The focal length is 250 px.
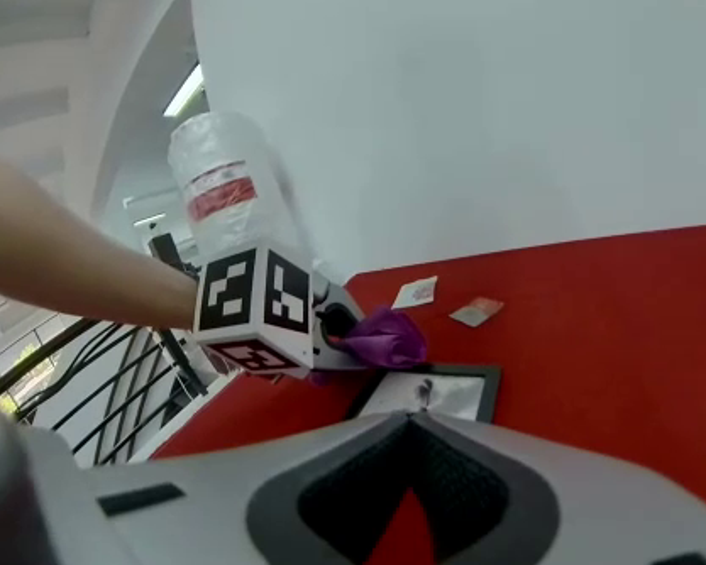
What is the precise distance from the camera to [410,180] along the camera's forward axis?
613 millimetres

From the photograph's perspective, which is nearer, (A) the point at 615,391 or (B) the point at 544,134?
(A) the point at 615,391

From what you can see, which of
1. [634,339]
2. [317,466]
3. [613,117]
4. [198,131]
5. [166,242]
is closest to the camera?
[317,466]

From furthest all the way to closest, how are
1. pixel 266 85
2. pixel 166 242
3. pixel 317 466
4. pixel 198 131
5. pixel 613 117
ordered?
pixel 166 242
pixel 266 85
pixel 198 131
pixel 613 117
pixel 317 466

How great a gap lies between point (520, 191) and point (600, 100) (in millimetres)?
276

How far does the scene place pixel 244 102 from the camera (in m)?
0.78

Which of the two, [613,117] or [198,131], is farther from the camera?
[198,131]

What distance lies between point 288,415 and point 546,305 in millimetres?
393

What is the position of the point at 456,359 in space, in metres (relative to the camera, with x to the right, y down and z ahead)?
(0.126, 0.097, 0.292)

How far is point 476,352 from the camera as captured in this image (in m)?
0.29

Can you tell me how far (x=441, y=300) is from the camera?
0.45m

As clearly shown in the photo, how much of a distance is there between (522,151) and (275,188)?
0.64 metres

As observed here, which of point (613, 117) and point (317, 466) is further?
point (613, 117)

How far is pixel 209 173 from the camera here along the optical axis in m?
0.59

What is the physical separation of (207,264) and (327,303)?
4.69 inches

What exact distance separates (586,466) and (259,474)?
0.09 m

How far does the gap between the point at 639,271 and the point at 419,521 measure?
0.48m

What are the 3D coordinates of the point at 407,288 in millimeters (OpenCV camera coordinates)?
(120, 13, 562)

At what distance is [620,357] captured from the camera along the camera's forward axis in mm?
169

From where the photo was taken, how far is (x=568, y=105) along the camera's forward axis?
35.5 centimetres

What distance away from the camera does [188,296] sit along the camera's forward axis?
243 millimetres

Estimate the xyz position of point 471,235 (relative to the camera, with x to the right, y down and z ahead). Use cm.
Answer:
(29.3, -11.9, 58.8)

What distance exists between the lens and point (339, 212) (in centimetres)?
76.2
